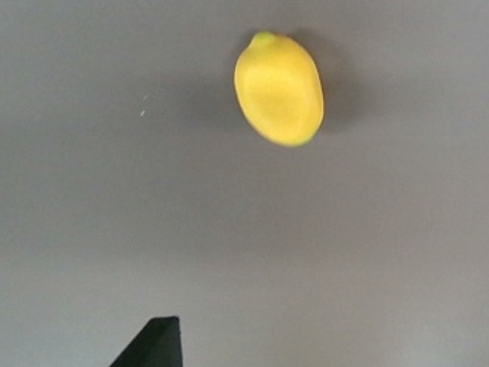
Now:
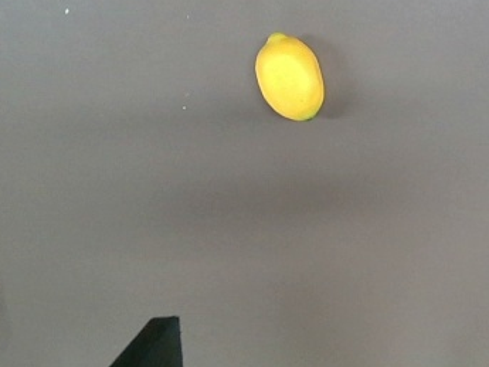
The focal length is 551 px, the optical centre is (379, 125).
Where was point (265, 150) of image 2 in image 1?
[247, 166]
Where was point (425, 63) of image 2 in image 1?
[454, 73]
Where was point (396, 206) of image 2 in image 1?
[404, 233]
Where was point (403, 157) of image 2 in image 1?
[416, 181]
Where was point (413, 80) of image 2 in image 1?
[436, 92]
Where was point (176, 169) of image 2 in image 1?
[137, 181]
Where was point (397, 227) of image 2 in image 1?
[404, 255]
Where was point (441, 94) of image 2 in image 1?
[470, 111]
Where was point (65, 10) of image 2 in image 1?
out of view
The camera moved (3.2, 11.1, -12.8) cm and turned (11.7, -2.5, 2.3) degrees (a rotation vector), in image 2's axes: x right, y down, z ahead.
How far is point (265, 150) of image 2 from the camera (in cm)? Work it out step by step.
Same point in image 1: (247, 166)
Lens distortion: small
With the camera's turn undone = (247, 166) rotated by (-11.7, 2.5, -2.3) degrees = (272, 287)
Shift in y = 287 - 150 = 137 px
Pixels from centre = 287 - 125 = 162 px
Depth = (focal length * move down - pixels from centre * move ahead) / shift = (551 * 11.1 - 162 * (-12.8)) / 137 = (6116.1 - (-2073.6)) / 137 = 8189.7 / 137 = 59.8 cm
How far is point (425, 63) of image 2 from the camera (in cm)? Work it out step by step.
Same point in image 1: (454, 73)
Lens distortion: small
With the camera's turn undone = (454, 73) rotated by (-11.7, 2.5, -2.3) degrees = (479, 182)
Shift in y = 182 - 63 = 119 px
Pixels from centre = 182 - 125 = 57 px
Depth = (focal length * move down - pixels from centre * move ahead) / shift = (551 * 11.1 - 57 * (-12.8)) / 119 = (6116.1 - (-729.6)) / 119 = 6845.7 / 119 = 57.5 cm
